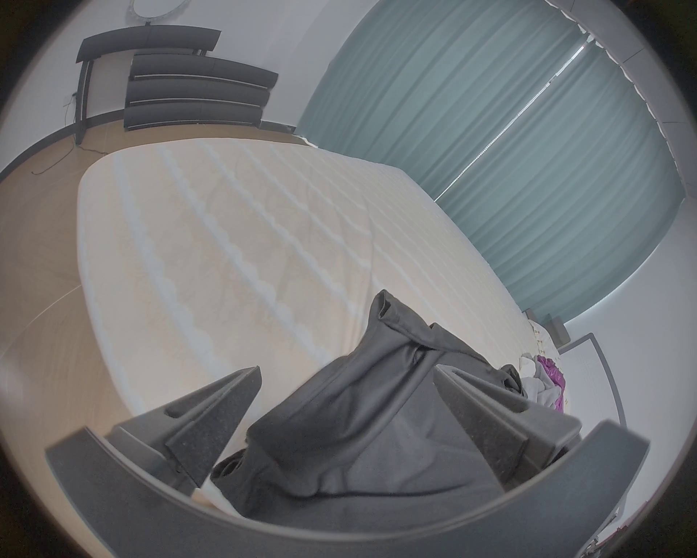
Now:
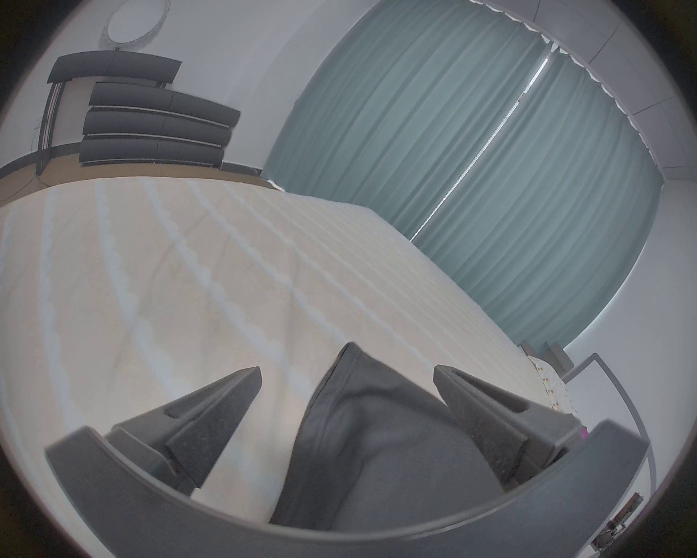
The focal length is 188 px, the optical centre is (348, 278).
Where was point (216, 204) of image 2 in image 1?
[313, 163]
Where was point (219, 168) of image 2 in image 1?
[258, 126]
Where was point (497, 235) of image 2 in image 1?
[516, 204]
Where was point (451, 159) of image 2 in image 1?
[479, 129]
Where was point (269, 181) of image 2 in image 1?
[303, 138]
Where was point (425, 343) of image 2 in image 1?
[437, 259]
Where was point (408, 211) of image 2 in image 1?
[437, 172]
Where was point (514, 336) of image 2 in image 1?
[521, 300]
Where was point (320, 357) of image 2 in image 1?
[385, 242]
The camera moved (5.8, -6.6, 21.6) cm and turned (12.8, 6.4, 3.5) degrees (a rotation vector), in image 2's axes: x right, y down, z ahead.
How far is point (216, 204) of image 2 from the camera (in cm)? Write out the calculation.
Match in image 1: (313, 163)
Lens distortion: too large to triangulate
Depth ≈ 24.9 cm
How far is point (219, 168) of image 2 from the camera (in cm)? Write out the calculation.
Match in image 1: (258, 126)
Lens distortion: too large to triangulate
Depth ≈ 133.9 cm
